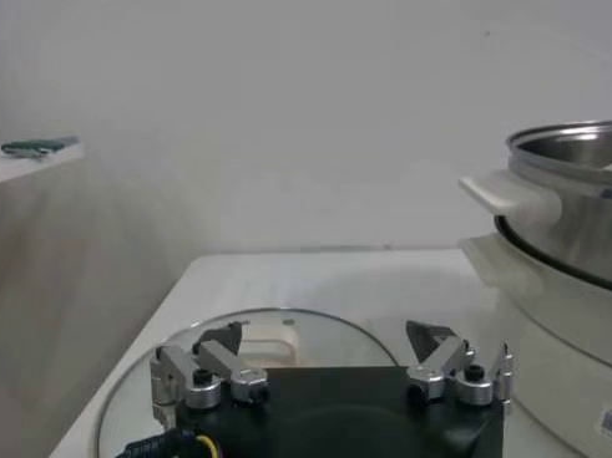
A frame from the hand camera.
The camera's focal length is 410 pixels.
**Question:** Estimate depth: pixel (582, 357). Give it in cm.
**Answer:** Roughly 27.6 cm

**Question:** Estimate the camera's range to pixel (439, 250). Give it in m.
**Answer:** Roughly 0.663 m

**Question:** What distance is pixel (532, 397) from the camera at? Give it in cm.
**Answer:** Roughly 32.2 cm

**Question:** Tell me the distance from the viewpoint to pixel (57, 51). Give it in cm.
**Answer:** Roughly 59.9 cm

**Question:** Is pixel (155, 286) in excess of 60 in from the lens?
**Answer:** No

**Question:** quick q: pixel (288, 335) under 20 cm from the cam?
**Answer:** No

